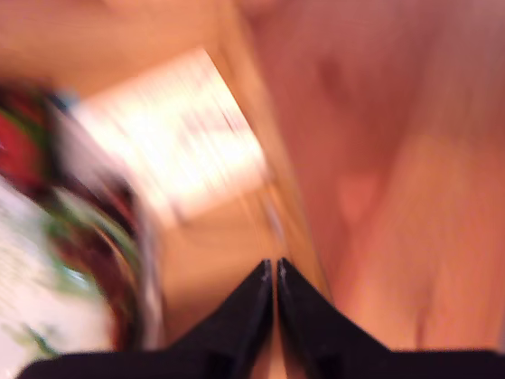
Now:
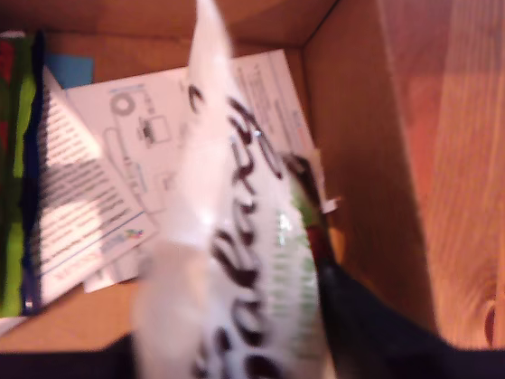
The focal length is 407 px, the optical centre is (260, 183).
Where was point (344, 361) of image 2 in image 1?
on the gripper
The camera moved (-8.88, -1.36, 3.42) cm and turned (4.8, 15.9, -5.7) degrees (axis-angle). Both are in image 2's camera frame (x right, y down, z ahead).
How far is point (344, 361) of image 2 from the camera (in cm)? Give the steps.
In image 1: it moves with the camera, so can't triangulate
Estimated depth ≈ 10.1 cm
